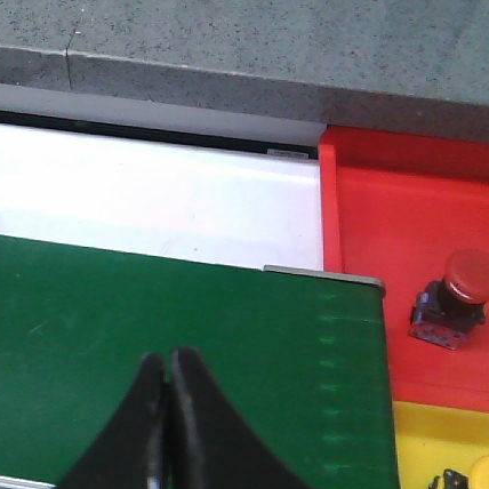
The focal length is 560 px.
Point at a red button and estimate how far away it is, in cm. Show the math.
Position in the image: (474, 277)
Edges: (476, 249), (476, 303)
Size in the image = 303 - 249 = 54 px
True size ~ 3.7 cm
Depth = focal length * true size / size in the image = 560 * 3.7 / 54 = 38.4 cm
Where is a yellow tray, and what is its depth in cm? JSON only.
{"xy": [439, 438], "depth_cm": 36.6}
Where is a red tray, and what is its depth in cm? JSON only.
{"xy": [406, 198], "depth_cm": 48.8}
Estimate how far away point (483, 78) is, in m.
0.442
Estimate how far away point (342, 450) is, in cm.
30.0
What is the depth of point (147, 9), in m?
0.489
